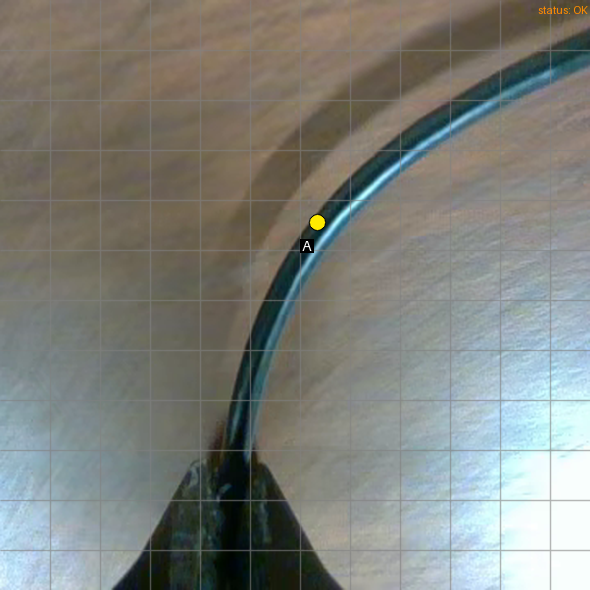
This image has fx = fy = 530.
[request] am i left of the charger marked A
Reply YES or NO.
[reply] YES
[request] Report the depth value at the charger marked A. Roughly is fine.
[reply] 3 inches
